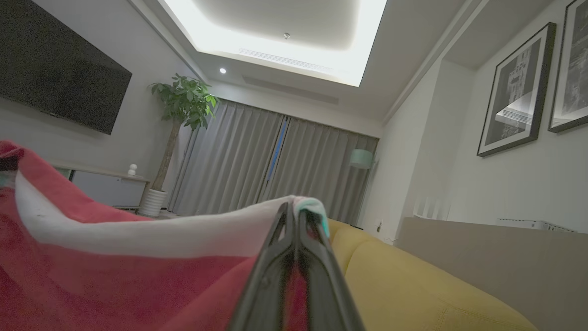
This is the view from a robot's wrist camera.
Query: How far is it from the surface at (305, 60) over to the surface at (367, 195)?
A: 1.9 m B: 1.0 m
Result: A
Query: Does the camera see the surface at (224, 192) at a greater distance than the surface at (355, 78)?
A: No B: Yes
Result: B
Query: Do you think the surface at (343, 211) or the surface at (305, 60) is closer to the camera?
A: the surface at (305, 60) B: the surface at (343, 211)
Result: A
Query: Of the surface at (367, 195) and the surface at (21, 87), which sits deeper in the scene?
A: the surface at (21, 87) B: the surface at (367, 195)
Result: B
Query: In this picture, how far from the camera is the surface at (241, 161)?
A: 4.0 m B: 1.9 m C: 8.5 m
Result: A
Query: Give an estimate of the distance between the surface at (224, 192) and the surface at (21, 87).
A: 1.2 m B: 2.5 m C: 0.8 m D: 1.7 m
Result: B
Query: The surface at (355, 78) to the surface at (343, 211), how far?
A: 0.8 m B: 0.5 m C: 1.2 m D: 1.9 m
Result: D
